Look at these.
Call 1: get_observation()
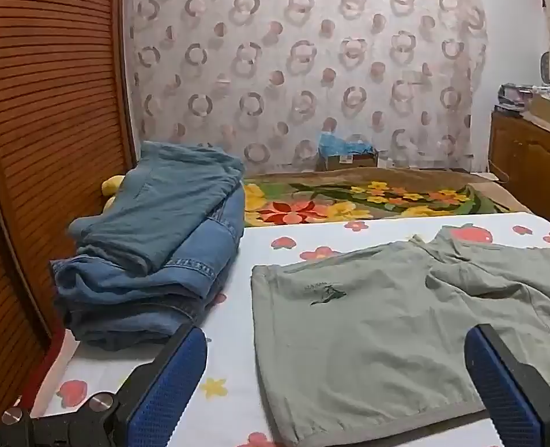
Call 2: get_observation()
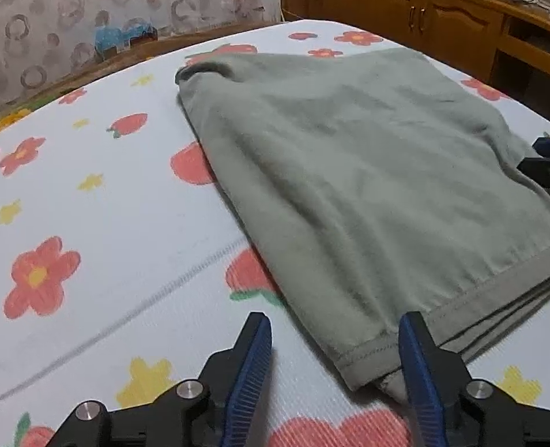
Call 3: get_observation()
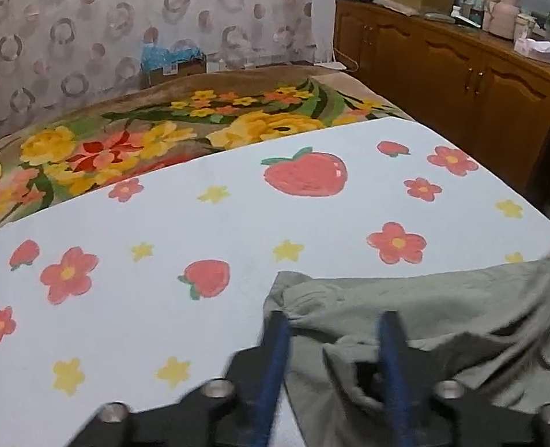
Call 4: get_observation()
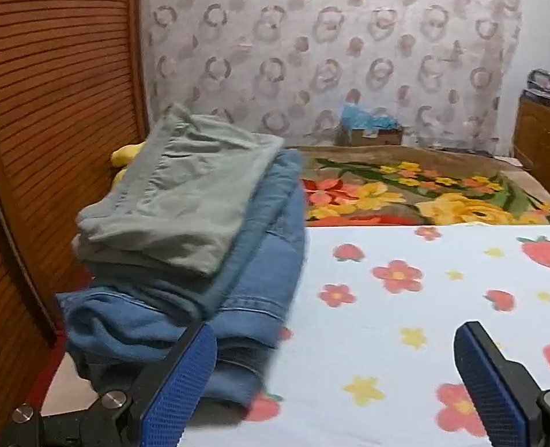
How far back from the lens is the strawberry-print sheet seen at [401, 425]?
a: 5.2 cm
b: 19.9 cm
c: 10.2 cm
b
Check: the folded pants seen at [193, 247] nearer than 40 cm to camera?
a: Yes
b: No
a
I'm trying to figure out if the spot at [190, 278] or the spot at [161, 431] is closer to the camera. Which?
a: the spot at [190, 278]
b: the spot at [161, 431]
b
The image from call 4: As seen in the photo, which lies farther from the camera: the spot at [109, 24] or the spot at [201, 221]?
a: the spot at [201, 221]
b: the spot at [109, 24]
b
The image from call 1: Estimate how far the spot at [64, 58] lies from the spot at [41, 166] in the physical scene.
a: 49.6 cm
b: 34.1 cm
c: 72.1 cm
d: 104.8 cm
b
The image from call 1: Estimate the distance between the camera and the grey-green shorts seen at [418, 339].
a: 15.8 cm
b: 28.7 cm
b
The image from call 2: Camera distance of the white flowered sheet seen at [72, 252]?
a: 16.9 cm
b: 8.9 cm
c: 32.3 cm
a
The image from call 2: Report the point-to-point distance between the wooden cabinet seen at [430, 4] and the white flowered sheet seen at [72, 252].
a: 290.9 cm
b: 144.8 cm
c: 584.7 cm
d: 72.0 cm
b
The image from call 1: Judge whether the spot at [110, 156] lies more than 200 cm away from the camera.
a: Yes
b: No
b
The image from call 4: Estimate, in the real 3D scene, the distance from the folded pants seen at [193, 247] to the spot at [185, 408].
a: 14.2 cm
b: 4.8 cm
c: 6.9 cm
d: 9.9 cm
a
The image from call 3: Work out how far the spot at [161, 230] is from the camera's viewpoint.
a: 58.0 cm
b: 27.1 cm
b
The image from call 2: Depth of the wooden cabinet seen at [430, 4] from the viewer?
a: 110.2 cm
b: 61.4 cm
a
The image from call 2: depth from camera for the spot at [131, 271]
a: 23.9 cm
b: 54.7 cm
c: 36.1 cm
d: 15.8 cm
d
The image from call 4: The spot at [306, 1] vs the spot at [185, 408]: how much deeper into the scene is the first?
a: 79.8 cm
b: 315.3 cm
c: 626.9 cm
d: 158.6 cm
d
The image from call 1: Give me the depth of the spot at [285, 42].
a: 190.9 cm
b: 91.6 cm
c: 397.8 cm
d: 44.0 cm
a
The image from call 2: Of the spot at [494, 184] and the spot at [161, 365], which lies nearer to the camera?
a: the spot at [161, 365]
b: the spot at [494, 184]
a
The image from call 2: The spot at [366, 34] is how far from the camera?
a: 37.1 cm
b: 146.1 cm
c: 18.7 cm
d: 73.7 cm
a
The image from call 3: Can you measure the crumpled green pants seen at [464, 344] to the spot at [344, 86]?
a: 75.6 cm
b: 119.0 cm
b
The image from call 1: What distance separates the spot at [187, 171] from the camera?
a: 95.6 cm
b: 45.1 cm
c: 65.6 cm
b
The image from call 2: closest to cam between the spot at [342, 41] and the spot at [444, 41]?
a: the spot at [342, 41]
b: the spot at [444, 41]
a
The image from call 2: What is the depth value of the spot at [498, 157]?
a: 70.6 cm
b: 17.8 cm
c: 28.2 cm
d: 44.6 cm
b
